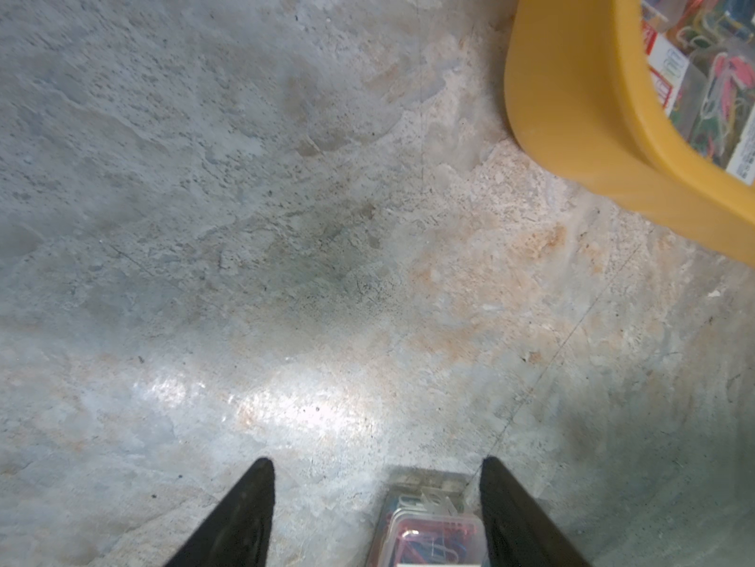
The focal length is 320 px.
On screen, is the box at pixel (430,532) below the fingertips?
Yes.
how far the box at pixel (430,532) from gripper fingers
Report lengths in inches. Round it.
I estimate 4 in.
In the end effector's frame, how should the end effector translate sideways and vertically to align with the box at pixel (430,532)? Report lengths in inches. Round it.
Shift 1 in right and 4 in down.
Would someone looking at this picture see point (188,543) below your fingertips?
Yes.
